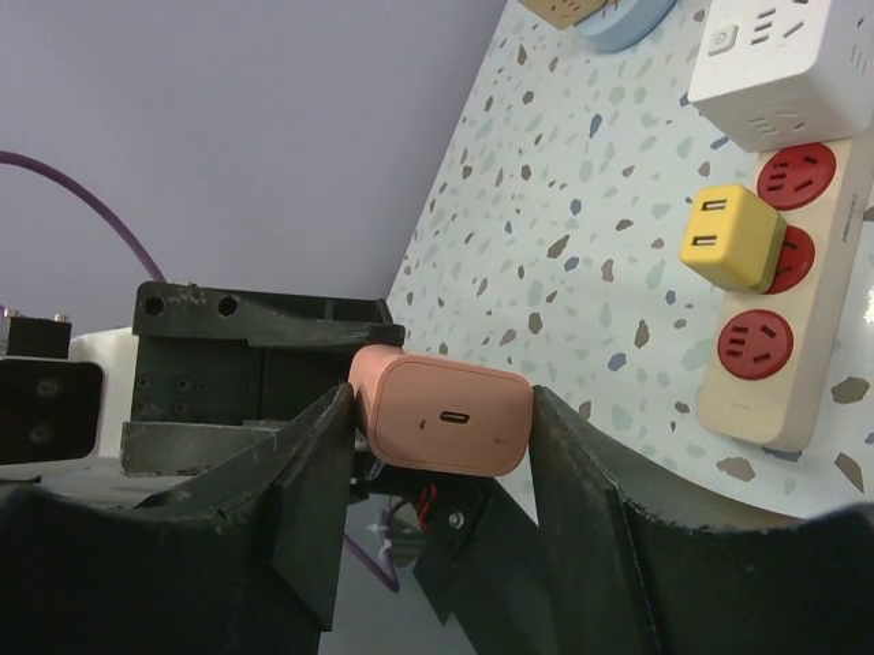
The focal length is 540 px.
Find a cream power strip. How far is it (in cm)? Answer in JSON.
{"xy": [762, 385], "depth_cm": 26.0}
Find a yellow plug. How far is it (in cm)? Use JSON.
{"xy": [735, 232], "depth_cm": 24.2}
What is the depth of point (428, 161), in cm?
71.6
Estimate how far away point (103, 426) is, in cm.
22.3
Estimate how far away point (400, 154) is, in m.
0.70
